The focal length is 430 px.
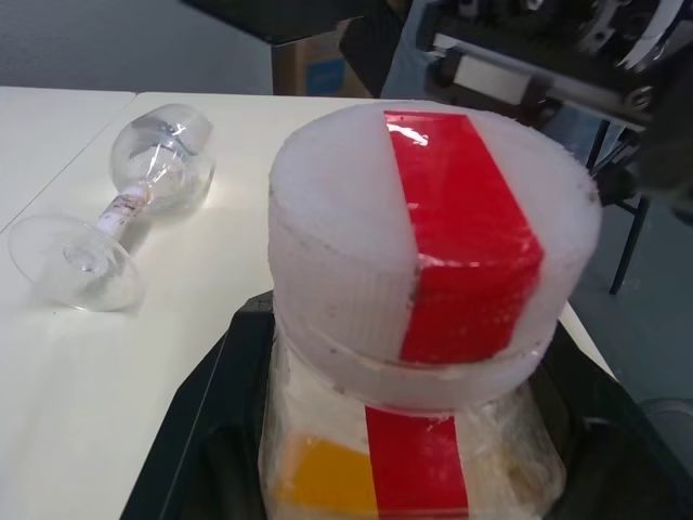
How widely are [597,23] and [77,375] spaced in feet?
0.897

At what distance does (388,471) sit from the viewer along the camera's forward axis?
0.057 metres

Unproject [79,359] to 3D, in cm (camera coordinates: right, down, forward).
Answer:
(-15.1, 5.6, 24.0)

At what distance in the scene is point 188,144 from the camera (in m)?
0.350

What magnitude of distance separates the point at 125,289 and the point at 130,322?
0.028 m

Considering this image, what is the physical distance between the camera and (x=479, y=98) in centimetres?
12.2

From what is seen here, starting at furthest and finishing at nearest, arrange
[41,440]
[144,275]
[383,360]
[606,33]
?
[144,275], [41,440], [606,33], [383,360]

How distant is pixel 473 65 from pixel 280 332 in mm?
94

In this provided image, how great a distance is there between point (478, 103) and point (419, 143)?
7.3 cm

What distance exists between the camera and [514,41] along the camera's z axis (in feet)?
0.365

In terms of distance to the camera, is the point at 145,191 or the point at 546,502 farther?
the point at 145,191

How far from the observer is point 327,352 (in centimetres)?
5.7

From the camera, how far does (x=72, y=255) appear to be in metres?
0.292

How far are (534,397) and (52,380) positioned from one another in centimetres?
25.2

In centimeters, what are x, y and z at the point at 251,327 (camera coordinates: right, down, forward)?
(-1.6, 1.1, 7.2)

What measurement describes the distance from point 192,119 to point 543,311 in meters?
0.360

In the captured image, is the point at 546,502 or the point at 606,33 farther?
the point at 606,33

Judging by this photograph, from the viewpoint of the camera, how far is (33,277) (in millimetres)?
281

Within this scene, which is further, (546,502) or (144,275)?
(144,275)

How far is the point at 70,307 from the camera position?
26.7cm

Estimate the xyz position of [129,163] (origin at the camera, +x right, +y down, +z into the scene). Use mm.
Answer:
(-163, -73, 319)

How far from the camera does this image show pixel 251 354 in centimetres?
6.8

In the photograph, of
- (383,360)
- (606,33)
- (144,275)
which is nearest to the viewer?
(383,360)
